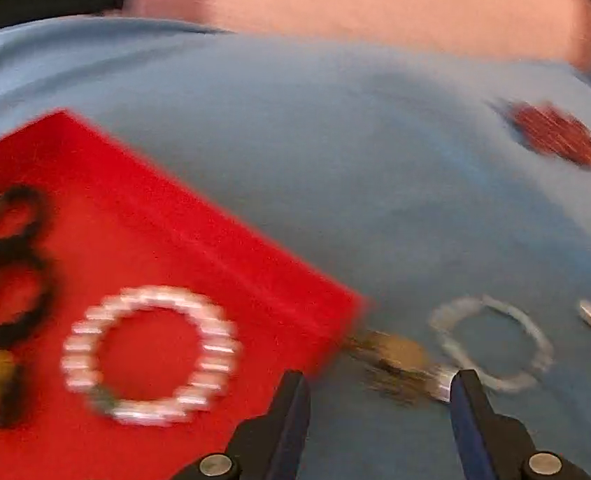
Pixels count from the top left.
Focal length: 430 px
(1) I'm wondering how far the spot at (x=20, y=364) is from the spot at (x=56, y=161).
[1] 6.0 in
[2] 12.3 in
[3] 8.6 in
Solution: [1]
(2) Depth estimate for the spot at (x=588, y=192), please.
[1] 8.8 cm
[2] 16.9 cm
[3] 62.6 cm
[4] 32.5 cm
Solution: [4]
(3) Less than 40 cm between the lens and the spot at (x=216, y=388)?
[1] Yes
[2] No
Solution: [1]
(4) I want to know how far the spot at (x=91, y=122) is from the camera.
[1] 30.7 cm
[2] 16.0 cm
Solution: [1]
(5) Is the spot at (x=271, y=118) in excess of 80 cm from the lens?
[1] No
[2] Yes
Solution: [1]
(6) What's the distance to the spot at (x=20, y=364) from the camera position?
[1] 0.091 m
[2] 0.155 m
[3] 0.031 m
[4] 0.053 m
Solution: [2]
